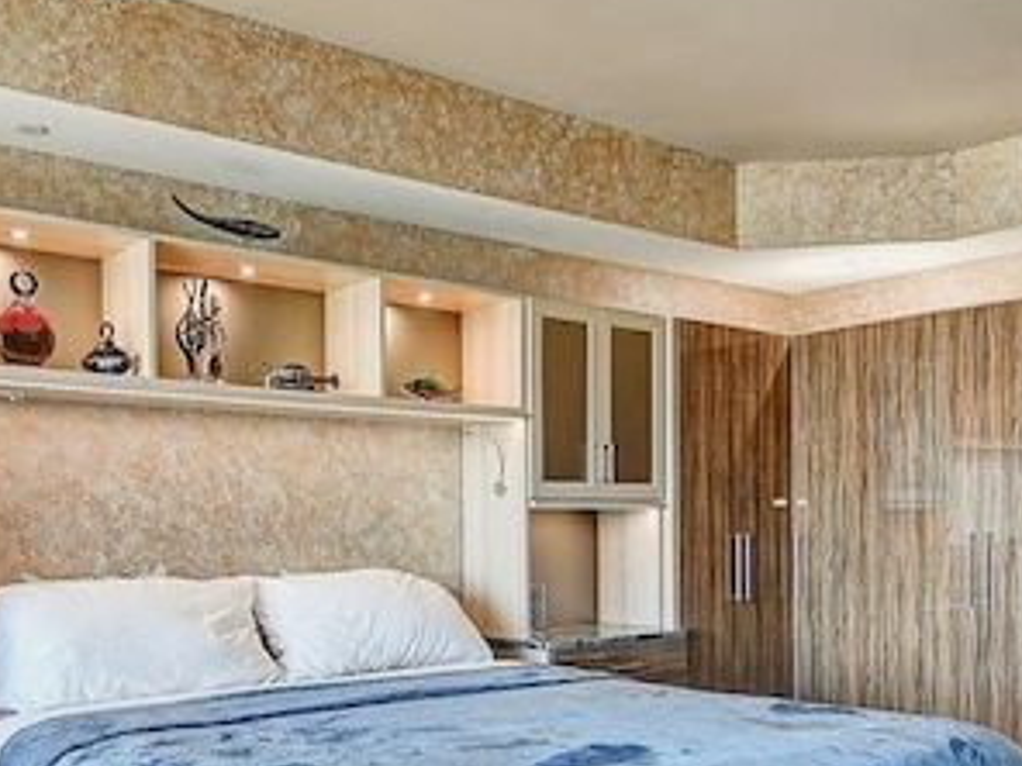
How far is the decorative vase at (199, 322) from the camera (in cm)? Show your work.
Opposite edges: (204, 277), (198, 379)
Physical size ≈ 33.4 cm
Size in the image = √((204 - 198)² + (379 - 277)²) = 102 px
Focal length ≈ 1180 px
Distance = focal length · physical size / size in the image = 1180 · 33.4 / 102 = 386.4 cm
